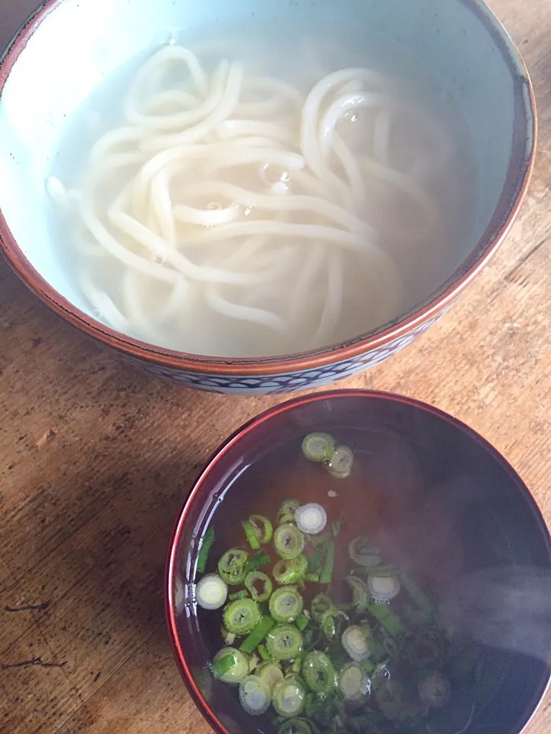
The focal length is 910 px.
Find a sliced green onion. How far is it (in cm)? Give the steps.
Pixel: (205, 550)
Endpoints: (199, 573), (211, 525)
Span in pixels = sqrt((211 - 199)^2 + (573 - 525)^2) = 49 px
Real span: about 1.5 cm
Distance = focal length * real span / span in pixels = 910 * 1.5 / 49 = 27.9 cm
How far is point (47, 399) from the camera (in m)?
0.303
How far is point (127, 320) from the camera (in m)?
0.292
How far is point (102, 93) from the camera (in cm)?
32.5
